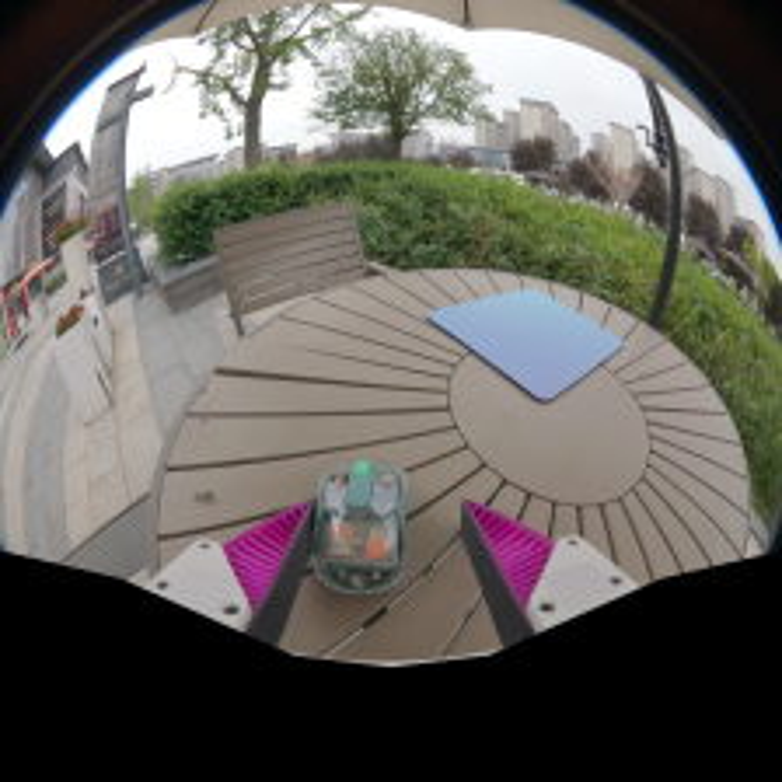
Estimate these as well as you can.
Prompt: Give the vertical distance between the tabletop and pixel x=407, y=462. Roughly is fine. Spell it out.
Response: Zero millimetres

